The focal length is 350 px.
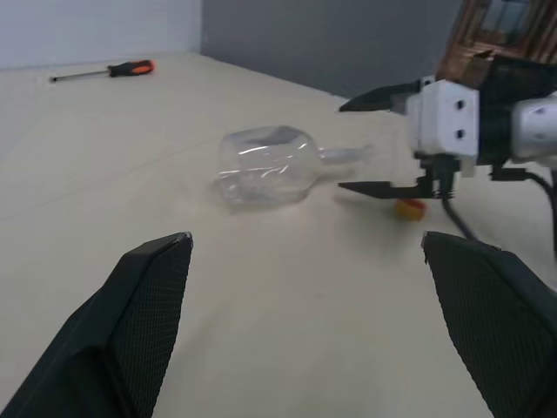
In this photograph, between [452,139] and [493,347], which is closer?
[493,347]

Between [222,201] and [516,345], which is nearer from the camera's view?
[516,345]

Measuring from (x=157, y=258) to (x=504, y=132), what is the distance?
263 mm

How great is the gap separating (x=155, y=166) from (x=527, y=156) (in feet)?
1.042

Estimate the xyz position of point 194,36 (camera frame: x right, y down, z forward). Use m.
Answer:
(-0.216, -0.445, 0.871)

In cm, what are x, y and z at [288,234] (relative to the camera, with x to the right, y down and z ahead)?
(0.7, 1.9, 28.6)

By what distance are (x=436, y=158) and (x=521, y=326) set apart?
184 mm

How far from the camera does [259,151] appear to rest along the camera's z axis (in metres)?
0.320

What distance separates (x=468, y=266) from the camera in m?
0.081

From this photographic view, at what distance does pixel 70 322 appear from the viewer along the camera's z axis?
0.201ft

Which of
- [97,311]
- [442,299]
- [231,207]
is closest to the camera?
[97,311]

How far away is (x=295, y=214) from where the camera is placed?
1.022 ft

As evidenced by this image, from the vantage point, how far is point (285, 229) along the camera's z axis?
0.293 metres

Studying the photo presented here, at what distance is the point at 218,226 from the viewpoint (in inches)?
11.06

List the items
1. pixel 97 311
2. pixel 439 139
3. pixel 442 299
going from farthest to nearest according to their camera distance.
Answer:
pixel 439 139
pixel 442 299
pixel 97 311

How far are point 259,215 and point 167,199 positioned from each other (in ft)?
0.267

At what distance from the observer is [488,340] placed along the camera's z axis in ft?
0.239

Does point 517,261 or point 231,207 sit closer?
point 517,261

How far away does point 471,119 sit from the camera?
225 mm

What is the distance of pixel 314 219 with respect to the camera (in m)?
0.311

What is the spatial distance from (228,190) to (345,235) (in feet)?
0.370

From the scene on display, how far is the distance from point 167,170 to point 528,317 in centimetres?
32.5

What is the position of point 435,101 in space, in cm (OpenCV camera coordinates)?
(9.9, -7.0, 21.7)
